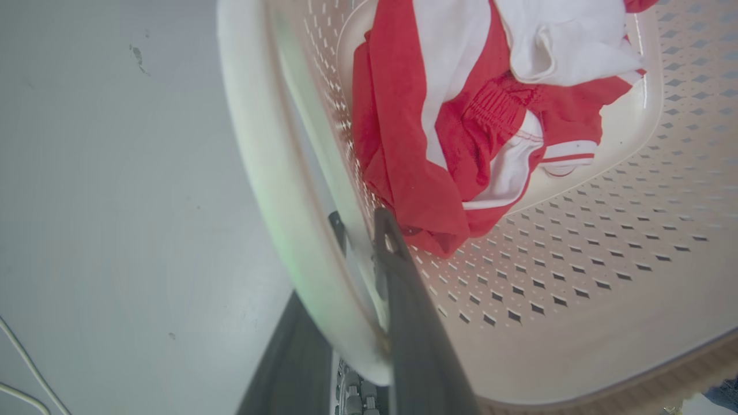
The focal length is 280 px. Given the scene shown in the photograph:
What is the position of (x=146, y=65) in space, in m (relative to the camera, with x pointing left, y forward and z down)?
(0.289, 0.354, -0.171)

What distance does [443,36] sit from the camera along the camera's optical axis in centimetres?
16.4

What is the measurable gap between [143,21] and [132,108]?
0.110m

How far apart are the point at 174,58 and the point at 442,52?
0.362m

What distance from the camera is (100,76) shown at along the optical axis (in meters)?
0.351

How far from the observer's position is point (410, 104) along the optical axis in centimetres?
16.7

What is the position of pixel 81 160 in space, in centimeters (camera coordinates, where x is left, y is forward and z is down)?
(39.5, 36.9, -5.1)

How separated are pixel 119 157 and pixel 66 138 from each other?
8.4cm

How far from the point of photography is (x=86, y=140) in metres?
0.366

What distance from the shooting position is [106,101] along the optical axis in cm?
35.8

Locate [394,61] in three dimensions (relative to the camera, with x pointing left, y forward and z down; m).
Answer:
(-0.015, 0.166, -0.080)

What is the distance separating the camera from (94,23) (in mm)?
334

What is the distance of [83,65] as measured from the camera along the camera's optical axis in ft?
1.132

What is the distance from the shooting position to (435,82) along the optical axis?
170 mm

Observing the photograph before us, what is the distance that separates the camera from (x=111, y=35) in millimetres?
340
